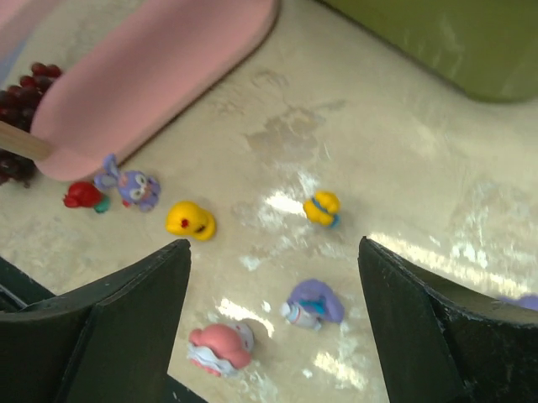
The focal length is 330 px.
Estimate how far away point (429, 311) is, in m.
0.080
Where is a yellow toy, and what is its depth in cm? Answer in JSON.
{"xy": [187, 220], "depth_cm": 31.8}
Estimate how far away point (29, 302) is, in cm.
42.4
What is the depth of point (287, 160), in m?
0.357
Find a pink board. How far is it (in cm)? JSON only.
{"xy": [172, 49], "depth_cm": 41.3}
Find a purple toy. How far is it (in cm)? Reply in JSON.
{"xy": [139, 189], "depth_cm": 36.1}
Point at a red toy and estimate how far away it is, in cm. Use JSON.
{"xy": [82, 195], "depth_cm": 37.9}
